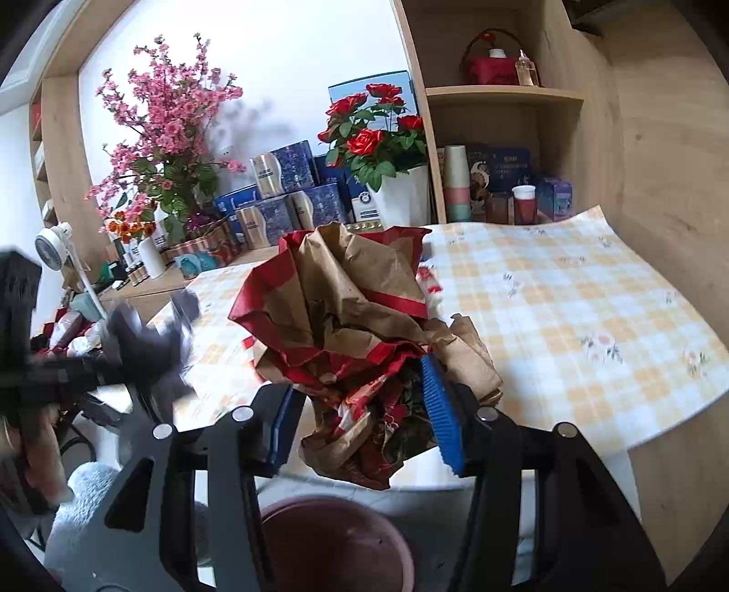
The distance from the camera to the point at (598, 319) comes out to 29.2 cm.
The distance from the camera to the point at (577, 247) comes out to 47.0 cm.
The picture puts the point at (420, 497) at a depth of 18.7 cm.
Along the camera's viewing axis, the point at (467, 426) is 7.0 cm out.
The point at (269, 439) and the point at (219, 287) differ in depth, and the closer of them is the point at (269, 439).
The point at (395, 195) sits 65.0 cm from the camera.
